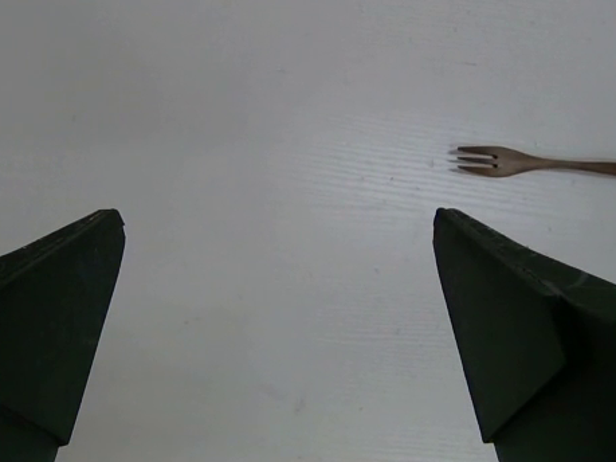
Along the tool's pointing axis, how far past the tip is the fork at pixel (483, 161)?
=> 0.17 meters
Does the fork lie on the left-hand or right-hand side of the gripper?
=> right
